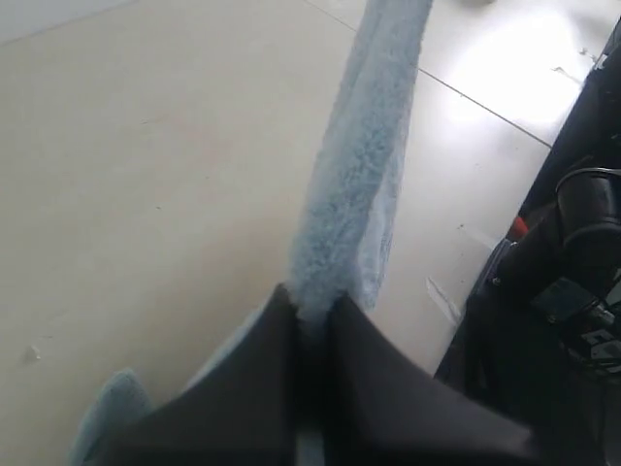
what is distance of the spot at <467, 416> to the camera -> 0.061m.
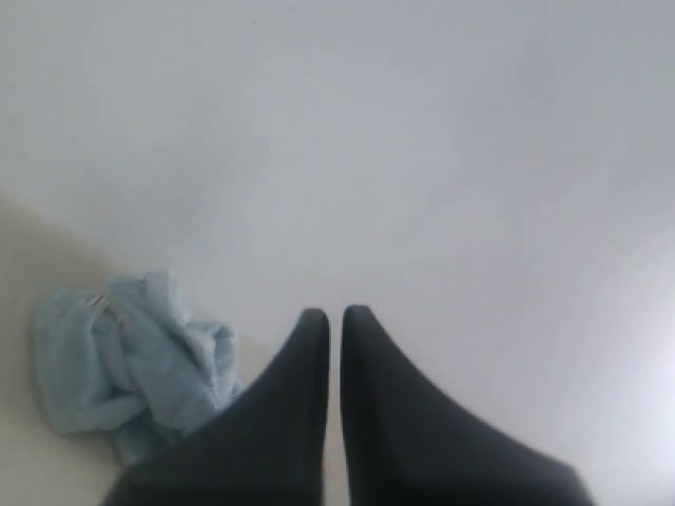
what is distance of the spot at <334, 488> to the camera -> 0.695m.
